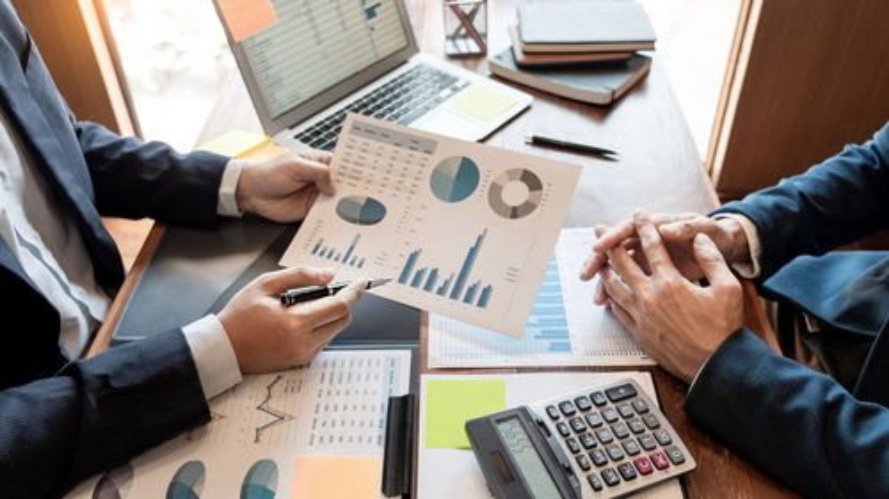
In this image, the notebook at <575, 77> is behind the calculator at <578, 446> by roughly 53.6cm.
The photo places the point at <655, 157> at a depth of 126.5cm.
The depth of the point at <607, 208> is 117.0cm.
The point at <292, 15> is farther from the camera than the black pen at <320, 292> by 28.0cm.
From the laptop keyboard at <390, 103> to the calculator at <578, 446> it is 67.7cm.
